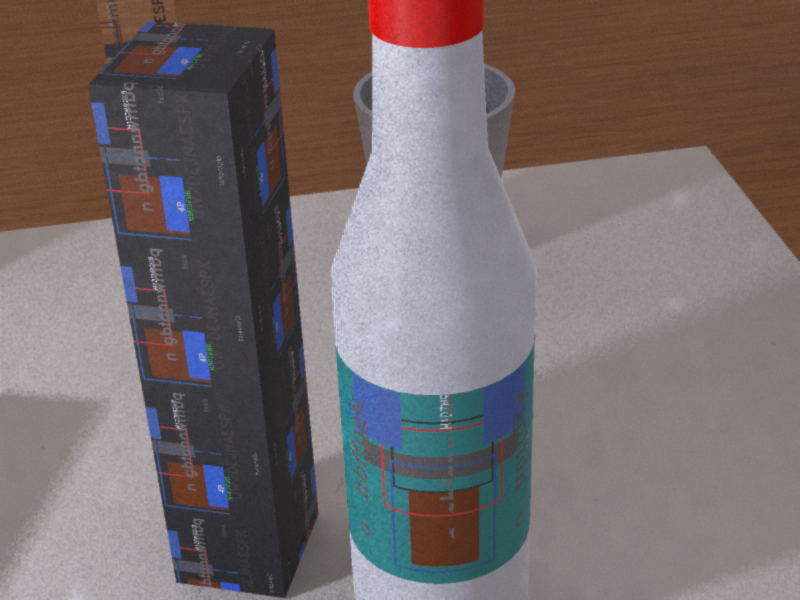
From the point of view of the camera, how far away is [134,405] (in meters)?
0.575

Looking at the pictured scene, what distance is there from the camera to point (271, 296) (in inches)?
16.92

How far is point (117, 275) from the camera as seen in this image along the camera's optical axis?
660 mm

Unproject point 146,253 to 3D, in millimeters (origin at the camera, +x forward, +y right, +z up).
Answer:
(409, -76, 14)

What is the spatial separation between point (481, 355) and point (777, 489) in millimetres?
189

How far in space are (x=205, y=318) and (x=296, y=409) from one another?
0.067m

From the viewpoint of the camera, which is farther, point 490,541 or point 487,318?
point 490,541

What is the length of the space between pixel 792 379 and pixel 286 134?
64.84 inches

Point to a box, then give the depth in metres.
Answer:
(212, 295), 0.412 metres

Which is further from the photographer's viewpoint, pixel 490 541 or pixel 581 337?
pixel 581 337

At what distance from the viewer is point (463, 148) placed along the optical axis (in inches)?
14.31

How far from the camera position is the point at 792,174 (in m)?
1.997

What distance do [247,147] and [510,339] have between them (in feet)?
0.305

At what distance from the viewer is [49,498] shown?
0.529 meters

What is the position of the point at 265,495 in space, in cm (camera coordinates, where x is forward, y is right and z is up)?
(45.4, -4.5, -6.5)

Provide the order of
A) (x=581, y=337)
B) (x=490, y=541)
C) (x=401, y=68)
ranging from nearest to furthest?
(x=401, y=68) < (x=490, y=541) < (x=581, y=337)

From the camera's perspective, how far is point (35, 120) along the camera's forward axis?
2.230 metres

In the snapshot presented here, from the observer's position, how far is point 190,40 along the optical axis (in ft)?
1.315
